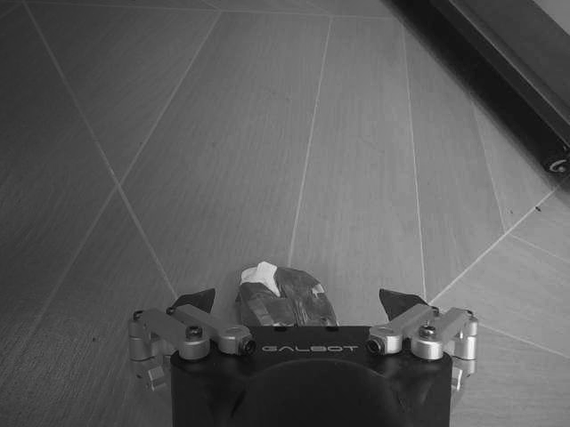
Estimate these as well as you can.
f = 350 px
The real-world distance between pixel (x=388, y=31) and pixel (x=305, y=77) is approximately 27.4 centimetres.
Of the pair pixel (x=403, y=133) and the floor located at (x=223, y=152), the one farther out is pixel (x=403, y=133).
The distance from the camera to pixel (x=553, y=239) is 48.0 centimetres.
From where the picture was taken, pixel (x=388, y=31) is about 59.1 centimetres away.
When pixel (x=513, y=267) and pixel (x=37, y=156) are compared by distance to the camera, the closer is pixel (x=37, y=156).
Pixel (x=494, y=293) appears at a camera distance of 37.3 centimetres.
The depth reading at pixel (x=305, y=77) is 42.1 centimetres.
